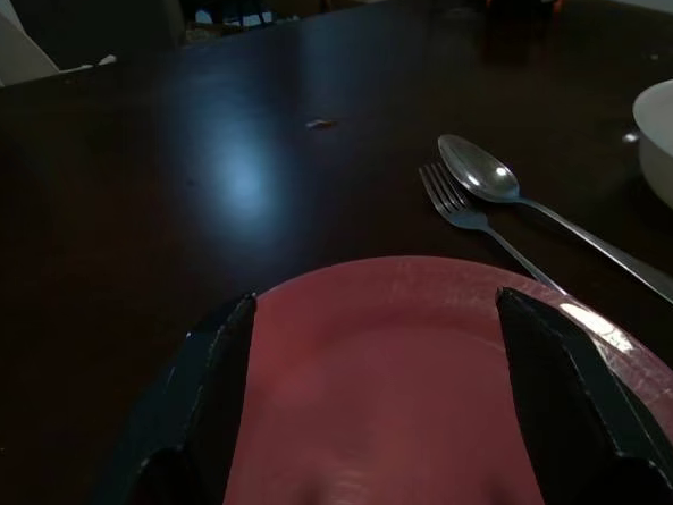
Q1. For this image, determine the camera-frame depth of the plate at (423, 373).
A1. about 195 millimetres

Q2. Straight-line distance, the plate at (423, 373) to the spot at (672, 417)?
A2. about 88 millimetres

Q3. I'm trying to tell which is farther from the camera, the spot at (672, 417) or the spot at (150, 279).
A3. the spot at (150, 279)

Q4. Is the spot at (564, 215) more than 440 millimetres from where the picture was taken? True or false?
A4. false

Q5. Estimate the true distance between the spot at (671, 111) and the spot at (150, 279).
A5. about 331 millimetres

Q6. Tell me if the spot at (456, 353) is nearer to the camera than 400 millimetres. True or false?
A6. true

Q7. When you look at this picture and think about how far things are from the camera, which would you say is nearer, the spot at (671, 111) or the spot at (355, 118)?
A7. the spot at (671, 111)

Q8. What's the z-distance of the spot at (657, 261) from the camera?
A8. about 252 millimetres

